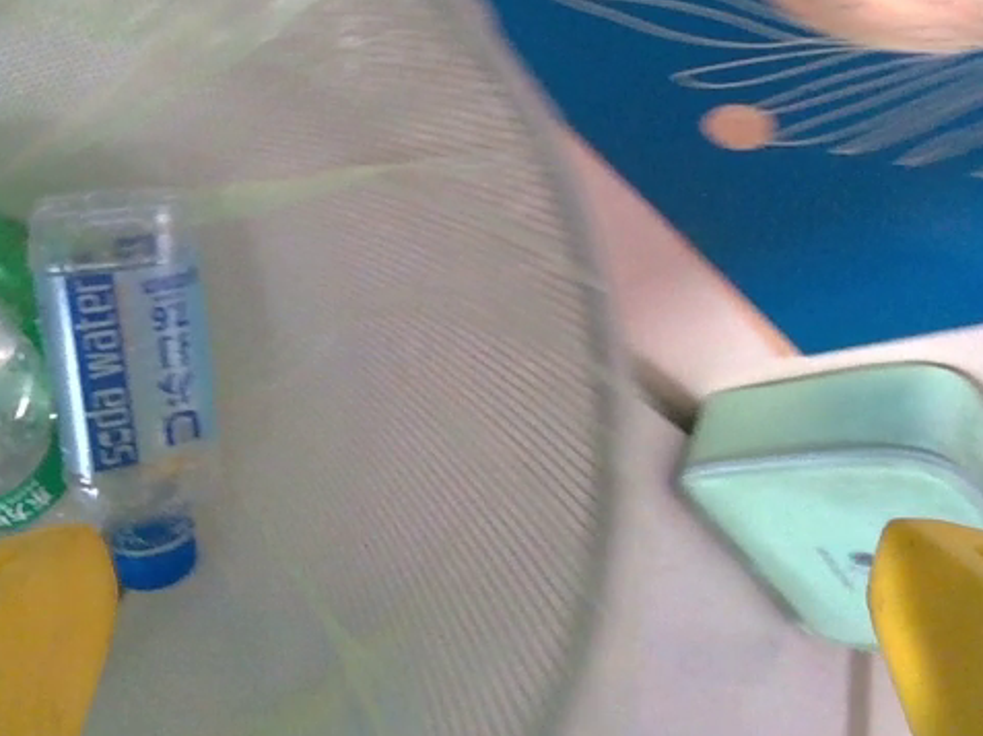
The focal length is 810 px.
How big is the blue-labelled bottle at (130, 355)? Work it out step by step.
Real span ≈ 16.0 cm
Opposite edges: (104, 193), (167, 584)
Span in pixels = √((167 − 104)² + (584 − 193)²) = 396 px
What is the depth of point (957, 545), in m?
0.080
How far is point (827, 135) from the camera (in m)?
0.442
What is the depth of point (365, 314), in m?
0.283
